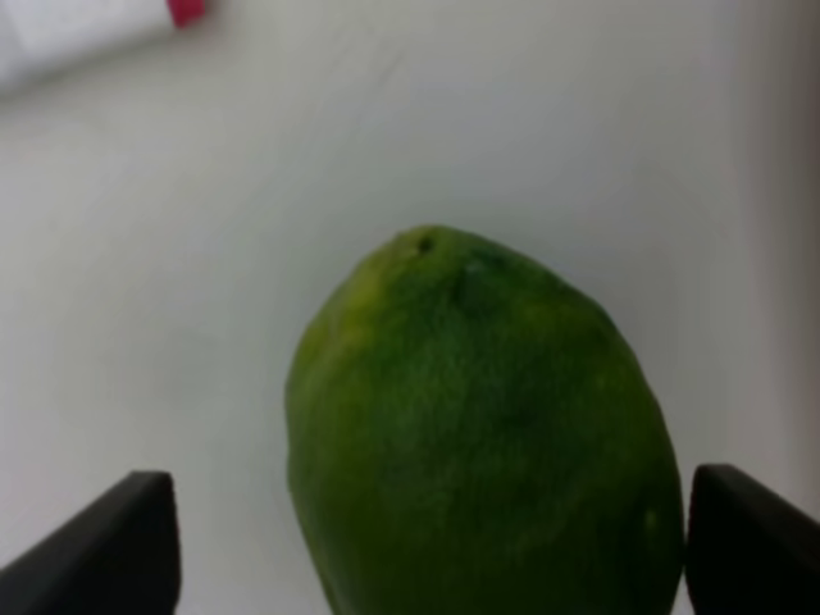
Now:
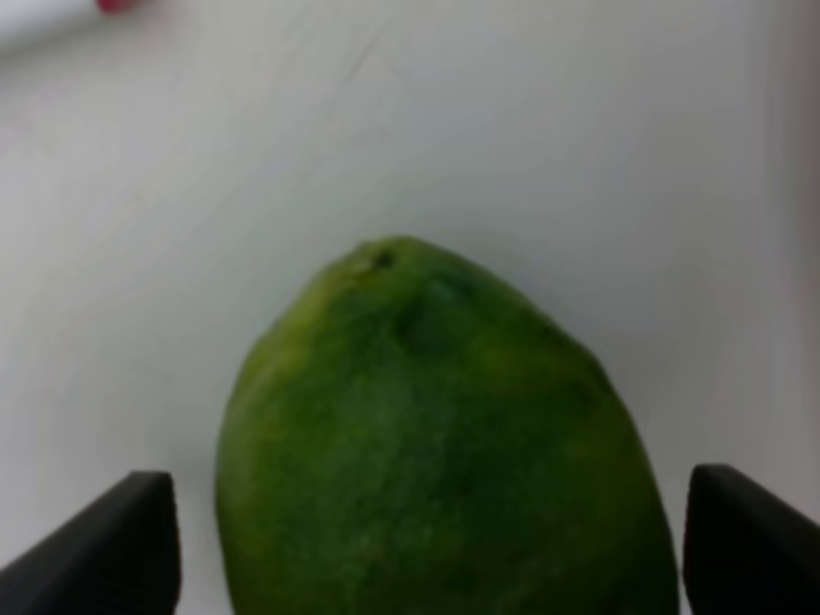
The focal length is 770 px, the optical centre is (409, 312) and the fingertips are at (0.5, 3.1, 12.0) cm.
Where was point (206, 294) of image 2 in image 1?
[245, 270]
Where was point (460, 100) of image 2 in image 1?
[469, 101]
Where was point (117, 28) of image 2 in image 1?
[187, 39]
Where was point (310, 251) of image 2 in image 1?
[336, 234]
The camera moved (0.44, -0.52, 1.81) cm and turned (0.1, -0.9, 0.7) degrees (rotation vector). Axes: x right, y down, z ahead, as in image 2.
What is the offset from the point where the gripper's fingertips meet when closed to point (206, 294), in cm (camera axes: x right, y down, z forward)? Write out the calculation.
Match in image 1: (245, 270)
Lens distortion: small
Without the rotation = (245, 270) rotated by (-0.1, 0.9, -0.7) degrees = (257, 273)
Disparity in x = 257 - 206 = 51 px
Pixels from centre = 257 - 409 = -152 px
Depth = (focal length * move right - pixels from centre * move ahead) / disparity = (770 * 0.44 - (-152) * 1.81) / 51 = (338.8 - (-275.12)) / 51 = 613.92 / 51 = 12.0 cm
Right of the camera = (x - centre x) * depth / focal length = (206 - 409) * 12.0 / 770 = -3.2 cm
Down from the camera = (y - centre y) * depth / focal length = (294 - 312) * 12.0 / 770 = -0.3 cm
From the fingertips = (right, down, depth) - fingertips = (-3.2, -0.3, 12.0) - (0.5, 3.1, 12.0) = (-3.7, -3.4, 0.0) cm
Would the fingertips close on that exact spot? no
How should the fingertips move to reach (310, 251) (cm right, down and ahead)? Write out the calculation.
Match in image 1: (336, 234)
Lens distortion: small
Without the rotation = (336, 234) rotated by (-0.1, 0.9, -0.7) degrees = (347, 236)
Disparity in x = 347 - 310 = 37 px
Pixels from centre = 347 - 409 = -62 px
Depth = (focal length * move right - pixels from centre * move ahead) / disparity = (770 * 0.44 - (-62) * 1.81) / 37 = (338.8 - (-112.22)) / 37 = 451.02 / 37 = 12.2 cm
Right of the camera = (x - centre x) * depth / focal length = (310 - 409) * 12.2 / 770 = -1.6 cm
Down from the camera = (y - centre y) * depth / focal length = (251 - 312) * 12.2 / 770 = -1.0 cm
From the fingertips = (right, down, depth) - fingertips = (-1.6, -1.0, 12.2) - (0.5, 3.1, 12.0) = (-2.1, -4.1, 0.2) cm
Would the fingertips close on that exact spot? no
